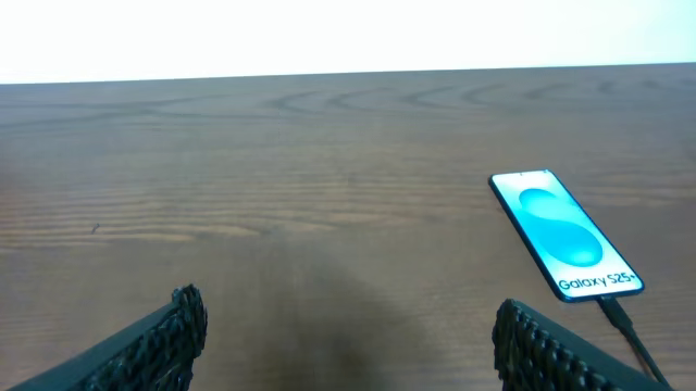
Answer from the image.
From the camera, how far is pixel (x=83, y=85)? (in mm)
About 560 mm.
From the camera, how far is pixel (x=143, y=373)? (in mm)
About 73 mm.
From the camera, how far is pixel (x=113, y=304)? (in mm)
About 283 mm.
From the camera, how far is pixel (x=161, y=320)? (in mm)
About 79 mm.
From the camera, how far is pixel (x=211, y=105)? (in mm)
About 516 mm.
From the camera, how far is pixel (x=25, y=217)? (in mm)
About 350 mm.
